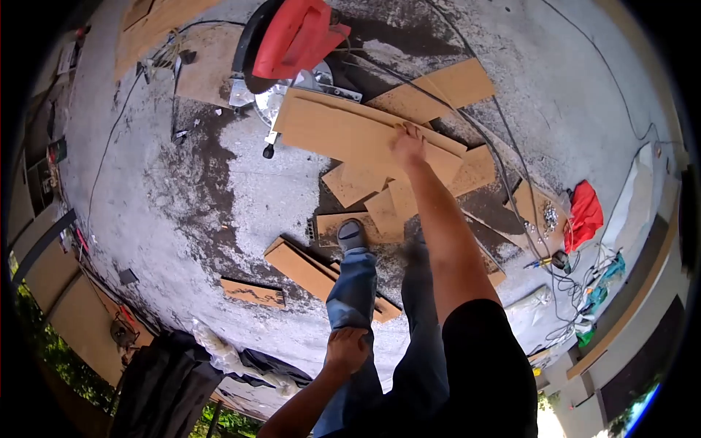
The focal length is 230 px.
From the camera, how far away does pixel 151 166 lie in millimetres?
871

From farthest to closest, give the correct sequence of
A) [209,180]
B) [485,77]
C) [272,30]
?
1. [209,180]
2. [485,77]
3. [272,30]

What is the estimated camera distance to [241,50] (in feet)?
0.890

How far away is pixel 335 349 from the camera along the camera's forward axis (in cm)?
52.1

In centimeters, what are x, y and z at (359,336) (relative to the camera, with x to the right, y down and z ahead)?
(1.7, 30.3, 54.1)

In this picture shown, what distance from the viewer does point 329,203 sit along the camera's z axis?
2.926 feet

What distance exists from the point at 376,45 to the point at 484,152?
0.539m

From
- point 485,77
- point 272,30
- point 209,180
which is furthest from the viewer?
point 209,180

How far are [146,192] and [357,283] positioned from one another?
4.568 ft

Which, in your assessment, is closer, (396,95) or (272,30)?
(272,30)

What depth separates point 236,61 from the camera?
0.287 meters

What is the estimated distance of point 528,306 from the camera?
1.120 meters

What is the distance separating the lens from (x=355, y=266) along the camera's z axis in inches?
33.68

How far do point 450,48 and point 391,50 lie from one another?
0.219m

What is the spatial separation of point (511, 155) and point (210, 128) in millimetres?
1260

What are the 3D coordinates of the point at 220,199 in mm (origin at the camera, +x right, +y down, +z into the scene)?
(-626, -101, 933)

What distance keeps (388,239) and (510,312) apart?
3.591 ft

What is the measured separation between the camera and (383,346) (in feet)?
4.671

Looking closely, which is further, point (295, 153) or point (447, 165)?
point (295, 153)

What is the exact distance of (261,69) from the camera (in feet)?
0.843

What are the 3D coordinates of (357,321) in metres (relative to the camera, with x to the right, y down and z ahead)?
(0.014, 0.289, 0.609)

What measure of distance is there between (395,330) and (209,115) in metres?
1.559
